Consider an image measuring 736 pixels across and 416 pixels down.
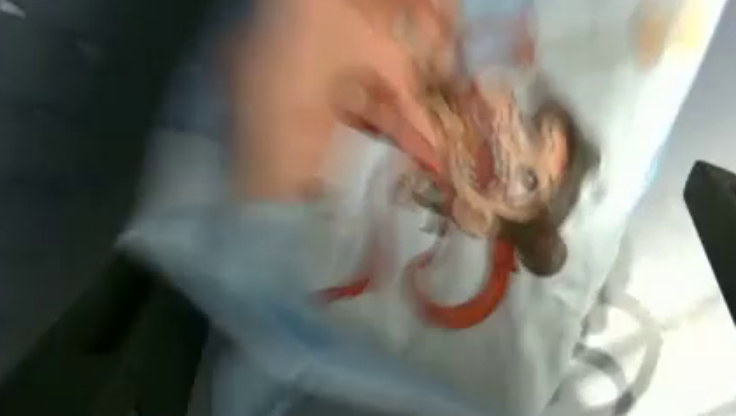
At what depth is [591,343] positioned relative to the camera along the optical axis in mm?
171

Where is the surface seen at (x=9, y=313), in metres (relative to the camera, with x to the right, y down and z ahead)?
(-0.123, 0.036, 0.211)

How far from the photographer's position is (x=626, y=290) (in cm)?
16.6

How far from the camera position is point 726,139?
15.5 cm

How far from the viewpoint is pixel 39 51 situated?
0.185m

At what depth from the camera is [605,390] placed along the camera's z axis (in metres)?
0.169

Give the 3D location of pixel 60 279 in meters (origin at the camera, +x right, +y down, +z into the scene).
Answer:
(-0.111, 0.026, 0.220)

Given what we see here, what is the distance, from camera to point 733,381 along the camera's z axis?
0.158 m

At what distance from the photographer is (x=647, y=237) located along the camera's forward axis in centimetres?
16.4

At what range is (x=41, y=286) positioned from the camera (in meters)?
0.215

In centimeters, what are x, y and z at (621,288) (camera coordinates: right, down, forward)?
(7.7, 2.5, 16.7)

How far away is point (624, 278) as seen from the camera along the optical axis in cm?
16.6
